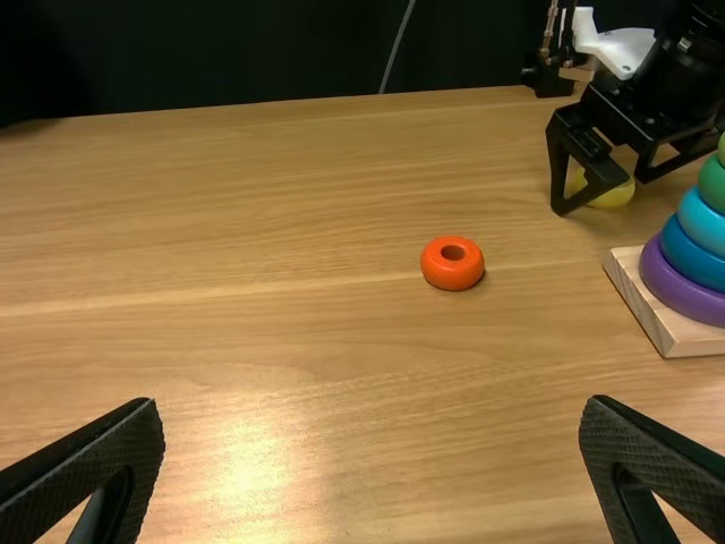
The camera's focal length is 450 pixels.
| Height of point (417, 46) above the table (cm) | 4.6 |
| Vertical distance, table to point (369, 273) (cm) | 0.0 |
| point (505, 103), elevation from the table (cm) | 0.0 |
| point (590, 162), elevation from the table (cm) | 6.3 |
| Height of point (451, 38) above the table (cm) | 5.3 |
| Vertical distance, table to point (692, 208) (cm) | 7.5 |
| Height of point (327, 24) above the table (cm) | 8.0 |
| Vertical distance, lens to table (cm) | 21.4 |
